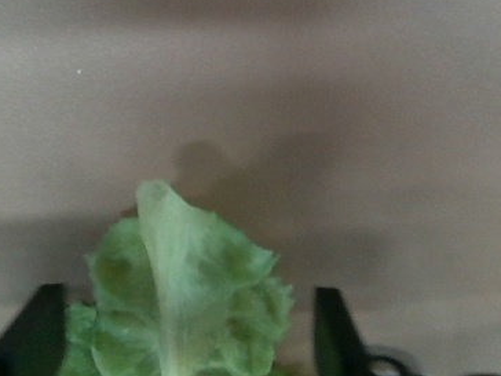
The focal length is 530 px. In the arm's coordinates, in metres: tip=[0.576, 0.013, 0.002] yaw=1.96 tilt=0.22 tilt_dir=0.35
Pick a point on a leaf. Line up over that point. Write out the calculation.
Leaf: at (178, 328)
Where the gripper would land: (194, 309)
Gap right in the image ~ -0.003 m
Gap up in the image ~ 0.006 m, after correcting for the viewing angle (in raw pixels, the point is below the landing spot)
Image right, in the arm's axes = (cos(yaw), sin(yaw)) = (cos(1.96), sin(1.96)) = (-0.379, 0.925)
Image up, in the arm's axes = (-sin(yaw), cos(yaw)) = (-0.925, -0.379)
Move = gap right * image right + gap up * image up = -0.003 * (-0.379, 0.925) + 0.006 * (-0.925, -0.379) = (-0.004, -0.005) m
New position = tip + move = (0.576, 0.013) + (-0.004, -0.005) = (0.572, 0.008) m
Length of the move = sqrt((-0.004)**2 + (-0.005)**2) = 0.006 m
Lined up to begin with (within 0.02 m)? 0.006 < 0.02, so yes
